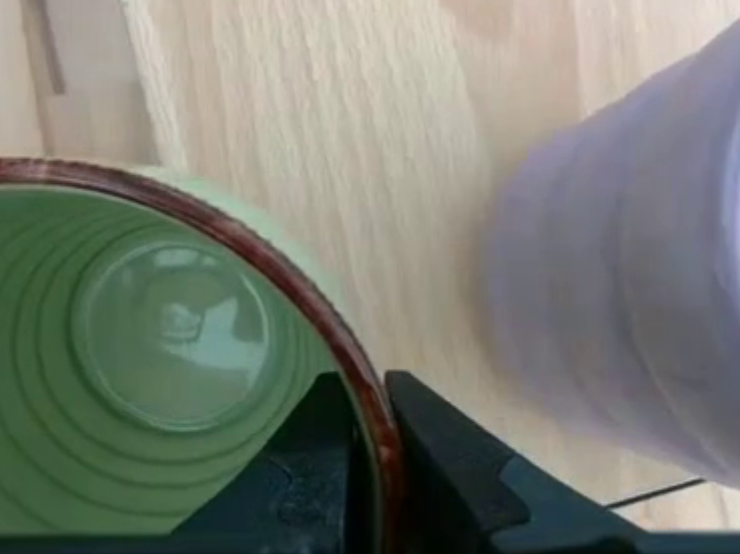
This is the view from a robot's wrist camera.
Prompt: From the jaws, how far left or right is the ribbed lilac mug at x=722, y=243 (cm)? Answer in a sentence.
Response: The sideways correction needed to align the end effector with the ribbed lilac mug at x=722, y=243 is 4.7 cm right.

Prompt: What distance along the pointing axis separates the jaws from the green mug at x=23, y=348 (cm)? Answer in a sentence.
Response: Counting only the direction the gripper points, the green mug at x=23, y=348 is ahead of the jaw tips by 3.2 cm.

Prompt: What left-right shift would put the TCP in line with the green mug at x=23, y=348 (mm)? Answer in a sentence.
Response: The off-center distance of the green mug at x=23, y=348 from the gripper centerline is 74 mm left.

